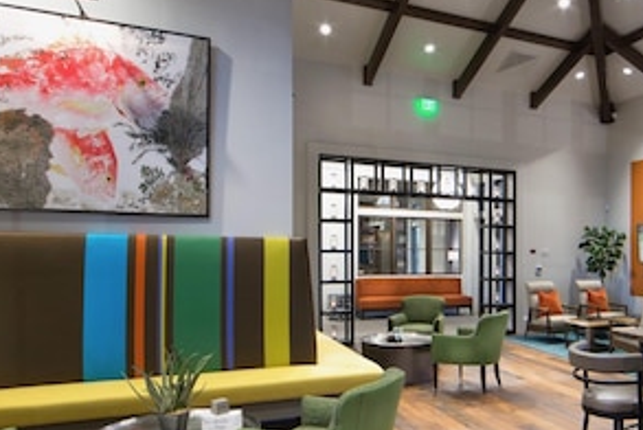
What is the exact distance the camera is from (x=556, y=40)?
8.98 meters

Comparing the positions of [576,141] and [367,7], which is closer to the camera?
[367,7]

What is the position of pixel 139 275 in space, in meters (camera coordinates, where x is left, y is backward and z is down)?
(1.19, -4.56, 0.44)

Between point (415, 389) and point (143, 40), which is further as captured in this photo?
point (415, 389)

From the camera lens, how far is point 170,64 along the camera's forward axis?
4.90 metres

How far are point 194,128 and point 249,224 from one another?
832mm

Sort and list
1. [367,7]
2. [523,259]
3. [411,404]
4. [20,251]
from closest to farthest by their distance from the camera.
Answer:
[20,251] → [411,404] → [367,7] → [523,259]

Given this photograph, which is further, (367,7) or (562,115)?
(562,115)

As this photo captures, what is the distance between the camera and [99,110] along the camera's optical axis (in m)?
4.77

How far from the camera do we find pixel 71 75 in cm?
473

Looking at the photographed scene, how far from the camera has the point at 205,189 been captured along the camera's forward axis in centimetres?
492

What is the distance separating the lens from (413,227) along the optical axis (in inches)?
425

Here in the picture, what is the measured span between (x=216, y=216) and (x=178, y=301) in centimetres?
76

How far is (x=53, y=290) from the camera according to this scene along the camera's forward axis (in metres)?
4.45

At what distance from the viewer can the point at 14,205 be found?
464 cm

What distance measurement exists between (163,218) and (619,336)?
343 centimetres

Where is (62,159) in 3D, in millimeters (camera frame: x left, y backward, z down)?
(1694, -4704, -370)

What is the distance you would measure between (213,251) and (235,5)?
1970mm

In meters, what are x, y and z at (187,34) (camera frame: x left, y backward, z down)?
(0.93, -4.97, -1.36)

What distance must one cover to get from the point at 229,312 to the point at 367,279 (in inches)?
231

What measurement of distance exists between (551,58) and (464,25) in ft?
6.21

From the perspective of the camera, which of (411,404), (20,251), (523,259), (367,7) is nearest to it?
(20,251)

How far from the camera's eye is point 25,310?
4396 mm
